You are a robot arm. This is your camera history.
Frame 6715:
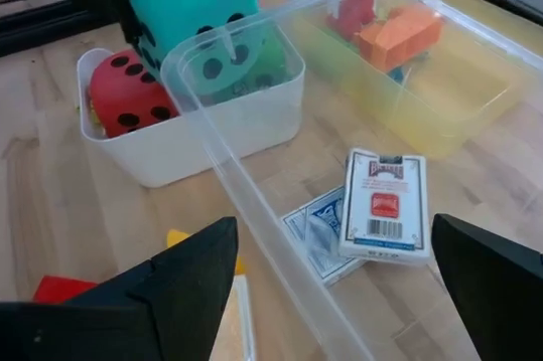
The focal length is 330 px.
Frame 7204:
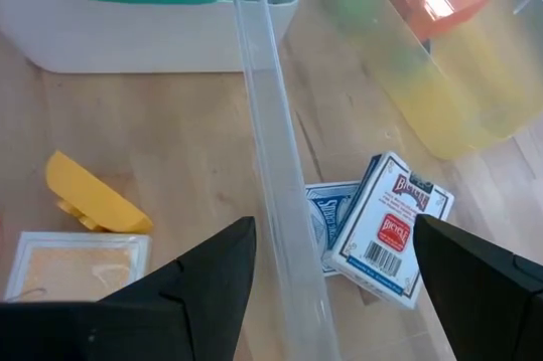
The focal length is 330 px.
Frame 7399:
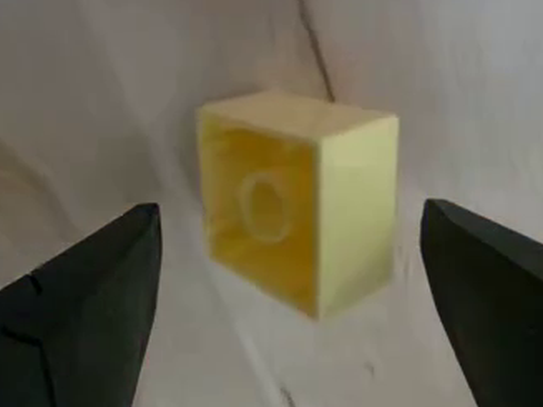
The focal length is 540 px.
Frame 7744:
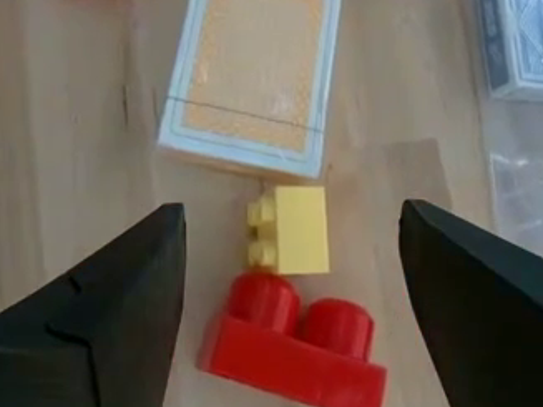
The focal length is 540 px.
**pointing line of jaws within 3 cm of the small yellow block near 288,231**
no

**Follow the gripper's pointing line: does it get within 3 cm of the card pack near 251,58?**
yes

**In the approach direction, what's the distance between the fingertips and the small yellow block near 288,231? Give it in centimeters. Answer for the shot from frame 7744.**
About 7.8 cm, forward only.

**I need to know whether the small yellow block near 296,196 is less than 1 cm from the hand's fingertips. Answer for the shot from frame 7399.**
no

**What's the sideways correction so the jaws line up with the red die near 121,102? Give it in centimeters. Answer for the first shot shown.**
Approximately 17.5 cm to the left.

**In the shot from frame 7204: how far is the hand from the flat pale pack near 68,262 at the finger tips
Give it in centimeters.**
I'd put it at 16.8 cm.

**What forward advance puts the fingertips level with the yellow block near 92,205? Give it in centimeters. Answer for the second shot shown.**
That'd be 7.3 cm.

